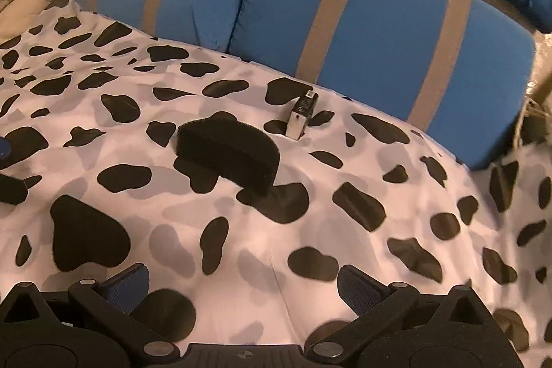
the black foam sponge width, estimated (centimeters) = 7.0
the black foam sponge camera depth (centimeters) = 31.8
